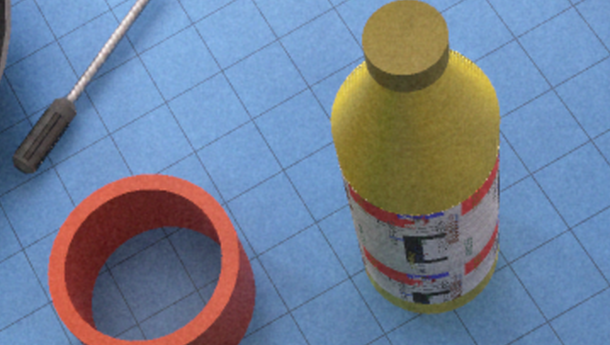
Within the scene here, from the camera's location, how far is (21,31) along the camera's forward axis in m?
0.751

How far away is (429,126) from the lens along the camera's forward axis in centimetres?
50.3

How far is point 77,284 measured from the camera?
655mm

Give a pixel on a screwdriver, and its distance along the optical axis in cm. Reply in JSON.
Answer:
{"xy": [65, 107], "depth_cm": 71.2}

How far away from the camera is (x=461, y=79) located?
0.508 metres

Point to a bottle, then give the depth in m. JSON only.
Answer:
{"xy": [420, 162], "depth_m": 0.513}

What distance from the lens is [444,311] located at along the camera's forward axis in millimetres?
653

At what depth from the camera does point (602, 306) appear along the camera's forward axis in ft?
2.117
